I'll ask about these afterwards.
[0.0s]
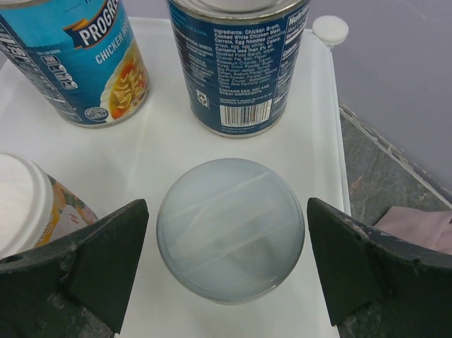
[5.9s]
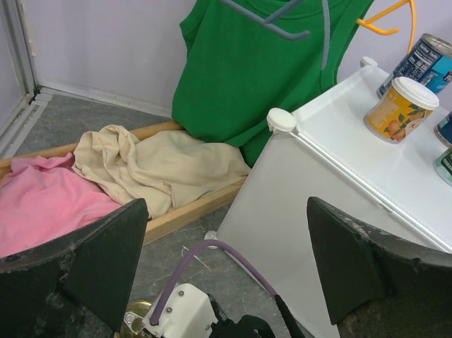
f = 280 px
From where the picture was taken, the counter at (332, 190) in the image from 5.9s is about 32.7cm away.
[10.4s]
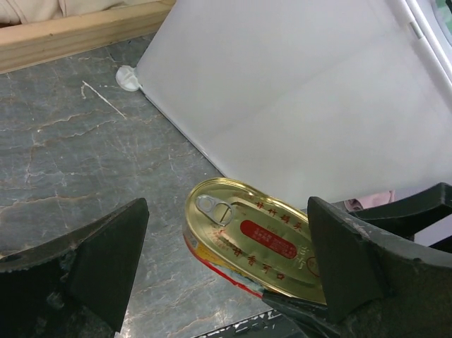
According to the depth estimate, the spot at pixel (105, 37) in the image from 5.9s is 61.8cm from the camera.
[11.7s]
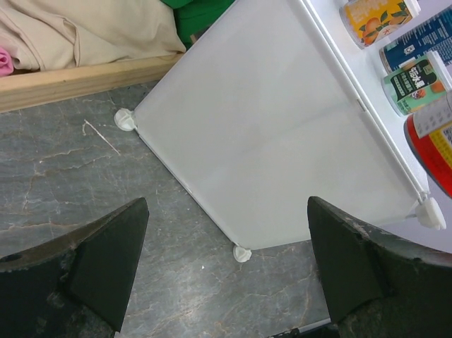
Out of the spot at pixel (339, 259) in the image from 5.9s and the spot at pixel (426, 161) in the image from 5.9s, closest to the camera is the spot at pixel (339, 259) in the image from 5.9s.
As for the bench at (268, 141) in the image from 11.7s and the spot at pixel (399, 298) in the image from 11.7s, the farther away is the bench at (268, 141) in the image from 11.7s.
